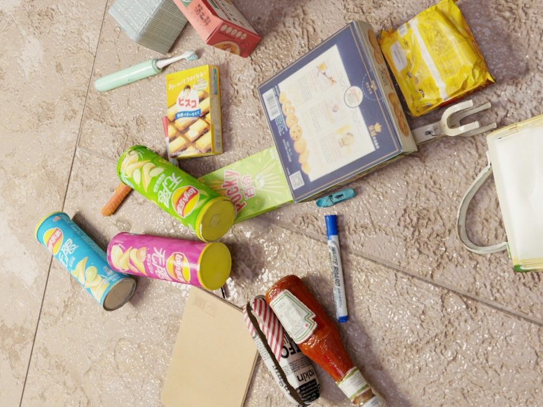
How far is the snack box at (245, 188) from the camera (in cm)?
84.6
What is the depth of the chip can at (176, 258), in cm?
88.8
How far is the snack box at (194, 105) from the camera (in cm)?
90.0
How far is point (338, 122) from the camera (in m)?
0.726
